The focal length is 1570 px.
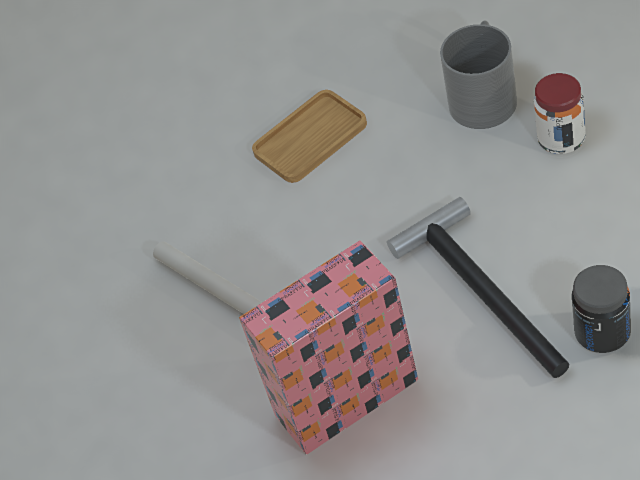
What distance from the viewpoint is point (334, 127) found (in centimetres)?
211.7

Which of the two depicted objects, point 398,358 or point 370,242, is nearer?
point 398,358

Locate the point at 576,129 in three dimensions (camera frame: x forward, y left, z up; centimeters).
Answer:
(198.8, -32.5, 14.0)

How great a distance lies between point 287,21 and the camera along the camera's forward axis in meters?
2.265

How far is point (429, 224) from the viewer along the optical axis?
6.420 ft

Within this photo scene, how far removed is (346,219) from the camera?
2.018 m

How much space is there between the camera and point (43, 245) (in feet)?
6.825

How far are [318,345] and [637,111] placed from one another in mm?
617

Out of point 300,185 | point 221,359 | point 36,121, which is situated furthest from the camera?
point 36,121

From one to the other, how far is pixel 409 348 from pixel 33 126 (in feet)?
2.373

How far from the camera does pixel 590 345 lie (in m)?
1.816

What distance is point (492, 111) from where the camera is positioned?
2.049 meters

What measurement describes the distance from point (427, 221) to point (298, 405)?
0.342 metres

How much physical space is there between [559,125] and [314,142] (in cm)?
33.7

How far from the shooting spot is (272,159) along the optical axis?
2.100 meters

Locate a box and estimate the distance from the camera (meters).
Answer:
[331,346], 1.703 meters

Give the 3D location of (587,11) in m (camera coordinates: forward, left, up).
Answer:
(2.173, -0.371, 0.317)

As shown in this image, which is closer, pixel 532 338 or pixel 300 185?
pixel 532 338
